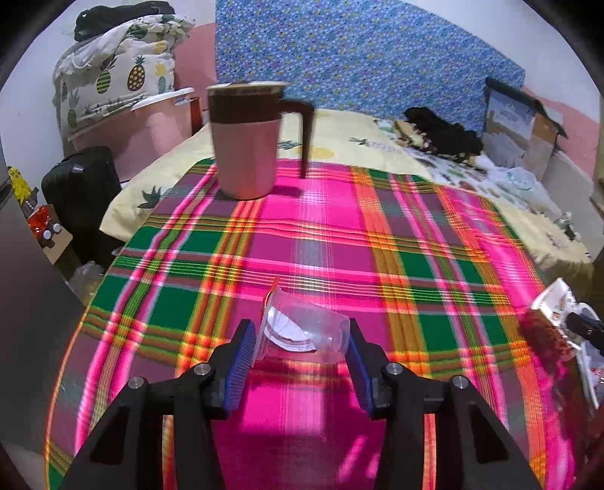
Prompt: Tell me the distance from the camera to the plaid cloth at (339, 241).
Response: 22.1 cm

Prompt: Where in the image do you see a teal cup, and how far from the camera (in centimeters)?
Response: No teal cup in view, so I can't say.

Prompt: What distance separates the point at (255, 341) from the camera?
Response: 10.7 cm

